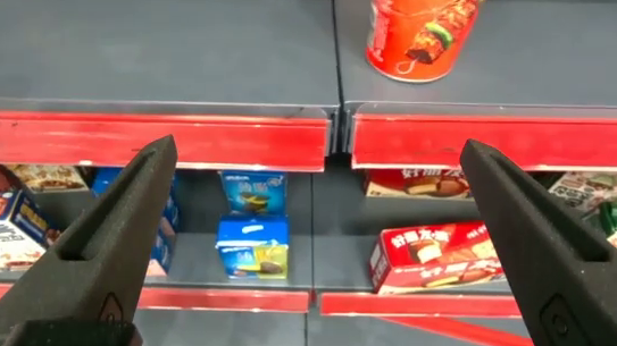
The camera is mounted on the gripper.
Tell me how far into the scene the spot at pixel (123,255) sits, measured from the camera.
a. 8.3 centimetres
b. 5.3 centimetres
a
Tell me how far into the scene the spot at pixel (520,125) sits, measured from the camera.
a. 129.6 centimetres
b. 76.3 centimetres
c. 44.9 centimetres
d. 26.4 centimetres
d
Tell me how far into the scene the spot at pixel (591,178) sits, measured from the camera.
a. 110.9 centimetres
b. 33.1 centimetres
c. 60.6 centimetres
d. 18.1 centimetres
c
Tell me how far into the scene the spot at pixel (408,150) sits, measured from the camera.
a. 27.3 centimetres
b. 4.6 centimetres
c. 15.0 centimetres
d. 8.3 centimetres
a
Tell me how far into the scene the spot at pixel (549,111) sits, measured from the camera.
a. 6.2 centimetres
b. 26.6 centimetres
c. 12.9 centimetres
b
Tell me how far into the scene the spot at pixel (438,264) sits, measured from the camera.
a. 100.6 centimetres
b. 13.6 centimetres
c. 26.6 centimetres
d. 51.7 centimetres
d
